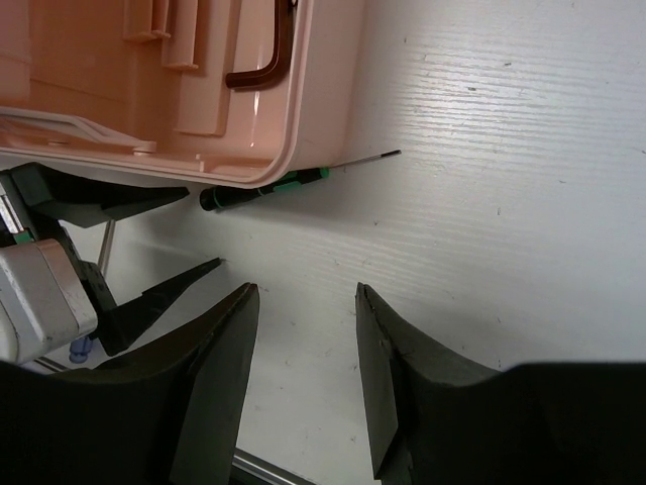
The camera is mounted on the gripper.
I want to know how far the surface at (299,175) is from the surface at (295,300). Answer in a sentence.
My estimate is 9.1 cm.
Give the depth of the surface at (91,87) relative to the camera. Answer in a sentence.
The depth is 28.2 cm.
Checking: how far is the surface at (295,300) from my camera right now? Tell me briefly.
Around 29.2 cm.
